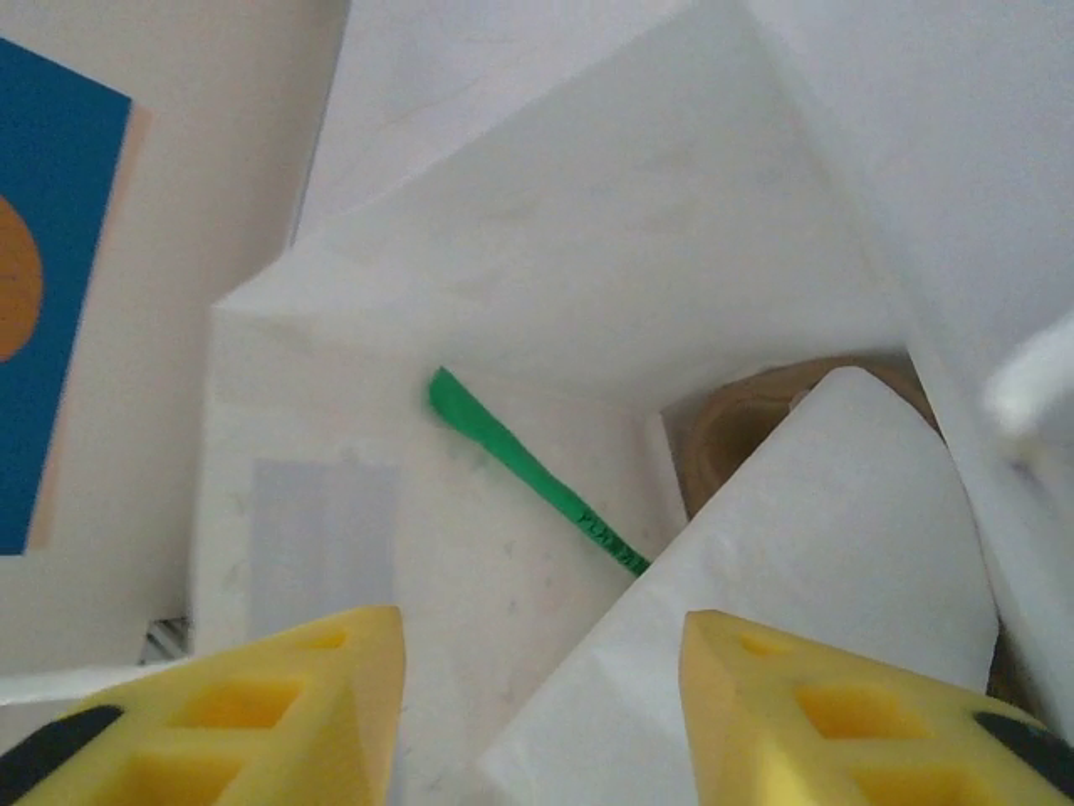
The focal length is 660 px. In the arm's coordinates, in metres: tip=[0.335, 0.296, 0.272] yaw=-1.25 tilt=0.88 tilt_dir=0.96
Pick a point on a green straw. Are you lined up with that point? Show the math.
Green straw: pixel (460, 410)
Where the gripper would land if it went straight down: (869, 572)
Gap right in the image: about -0.076 m
Gap up in the image: about 0.051 m
Image right, in the arm's axes = (cos(yaw), sin(yaw)) = (cos(-1.25), sin(-1.25)) = (0.315, -0.949)
Image up, in the arm's axes = (-sin(yaw), cos(yaw)) = (0.949, 0.315)
Move = gap right * image right + gap up * image up = -0.076 * (0.315, -0.949) + 0.051 * (0.949, 0.315) = (0.024, 0.088) m
Target = tip + move = (0.335, 0.296) + (0.024, 0.088) = (0.359, 0.384) m
Length of the move = sqrt(0.024^2 + 0.088^2) = 0.091 m
Lined up (within 0.02 m)? 0.091 >= 0.02, so no
